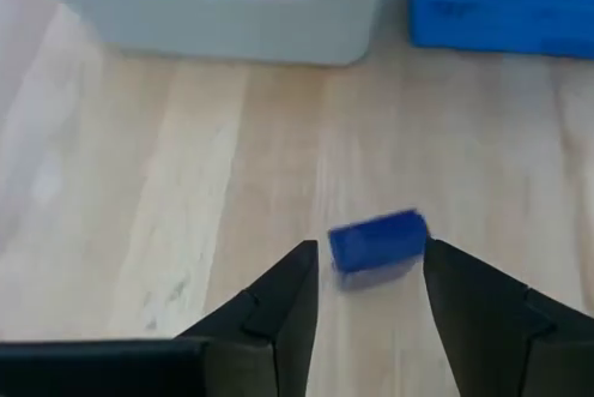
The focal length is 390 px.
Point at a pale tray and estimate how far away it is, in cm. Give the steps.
Location: (223, 19)
Edges: (82, 15), (376, 15)
Size in the image = 376 - 82 = 294 px
True size ~ 16.4 cm
Distance = focal length * true size / size in the image = 390 * 16.4 / 294 = 21.8 cm
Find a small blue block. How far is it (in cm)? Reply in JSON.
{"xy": [377, 244], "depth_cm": 14.1}
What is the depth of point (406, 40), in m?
0.251
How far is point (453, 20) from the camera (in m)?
0.219
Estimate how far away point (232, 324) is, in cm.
6.2
